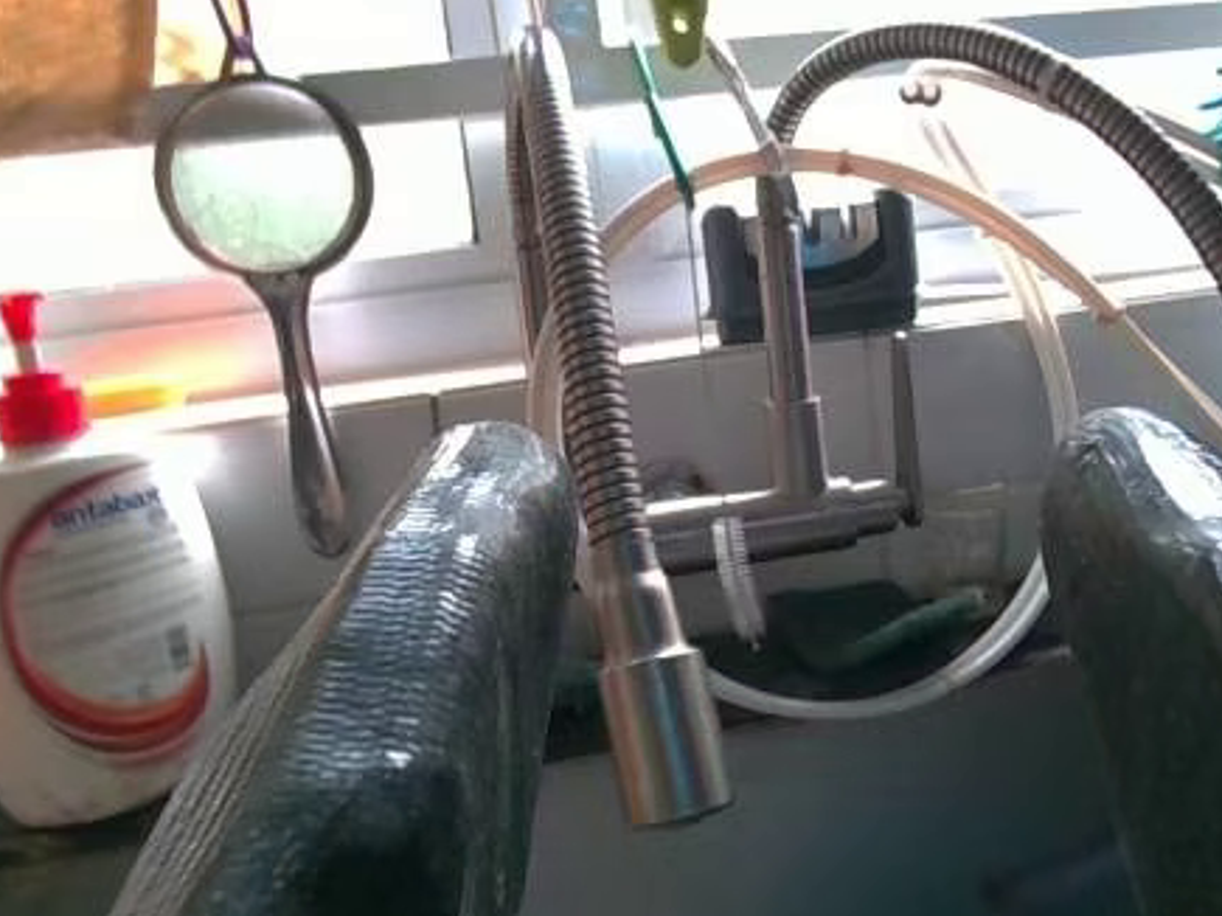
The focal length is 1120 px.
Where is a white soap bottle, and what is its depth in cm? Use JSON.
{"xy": [80, 642], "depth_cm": 38.5}
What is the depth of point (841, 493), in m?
0.443
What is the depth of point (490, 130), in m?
0.529
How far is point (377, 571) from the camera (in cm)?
7.1
